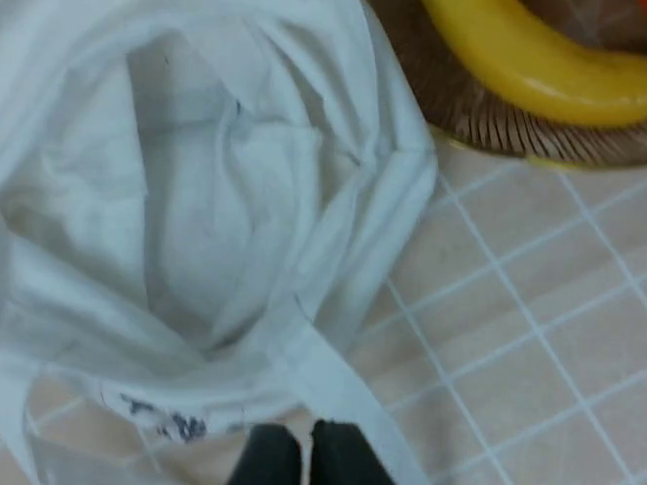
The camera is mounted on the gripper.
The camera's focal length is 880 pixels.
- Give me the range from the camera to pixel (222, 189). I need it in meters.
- 0.433 meters
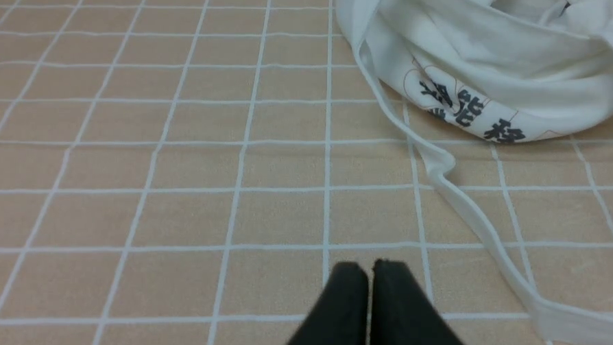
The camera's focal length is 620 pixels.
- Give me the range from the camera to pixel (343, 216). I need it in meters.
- 0.311 meters
